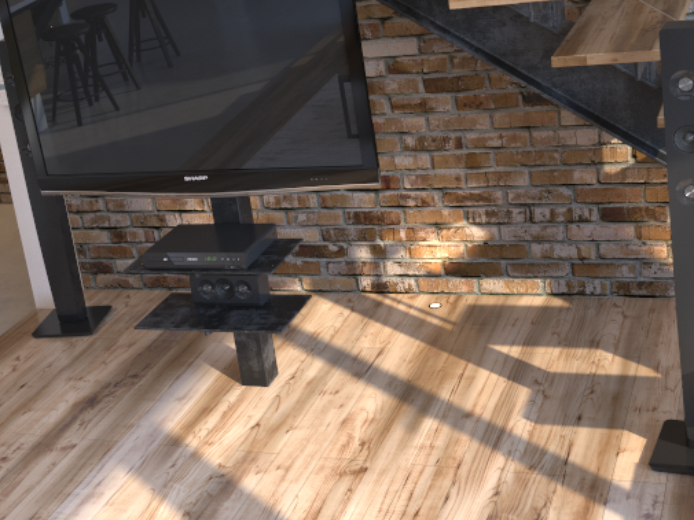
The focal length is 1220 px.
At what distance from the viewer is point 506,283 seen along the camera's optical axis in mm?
4677

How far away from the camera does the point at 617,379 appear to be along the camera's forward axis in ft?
13.1

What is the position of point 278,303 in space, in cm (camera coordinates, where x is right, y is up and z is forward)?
(-22, -14, 398)

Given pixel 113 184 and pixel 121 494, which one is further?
pixel 113 184

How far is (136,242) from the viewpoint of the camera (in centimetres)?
513

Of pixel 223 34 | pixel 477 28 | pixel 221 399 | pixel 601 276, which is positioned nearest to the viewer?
pixel 223 34

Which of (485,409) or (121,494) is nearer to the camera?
(121,494)

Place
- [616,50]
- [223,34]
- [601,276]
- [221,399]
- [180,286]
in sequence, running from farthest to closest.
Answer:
[180,286] > [601,276] > [221,399] > [223,34] > [616,50]

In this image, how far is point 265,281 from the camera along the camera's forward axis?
3.99m

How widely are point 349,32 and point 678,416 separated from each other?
1.48m

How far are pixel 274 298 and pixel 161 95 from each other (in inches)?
30.5

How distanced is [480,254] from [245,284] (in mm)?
1094

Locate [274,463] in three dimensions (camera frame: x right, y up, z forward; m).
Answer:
(-0.22, -0.61, 3.73)

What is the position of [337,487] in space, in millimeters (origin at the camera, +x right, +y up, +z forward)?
(-32, -652, 3562)

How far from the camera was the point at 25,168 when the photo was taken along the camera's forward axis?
4.67 meters

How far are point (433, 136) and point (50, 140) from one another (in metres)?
1.43

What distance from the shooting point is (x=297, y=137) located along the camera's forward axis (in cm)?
366

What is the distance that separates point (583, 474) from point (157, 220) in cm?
225

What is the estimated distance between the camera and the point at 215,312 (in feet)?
13.0

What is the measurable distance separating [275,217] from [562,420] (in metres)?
1.57

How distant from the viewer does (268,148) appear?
3.71m

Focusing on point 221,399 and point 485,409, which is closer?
point 485,409

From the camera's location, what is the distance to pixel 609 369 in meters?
4.05
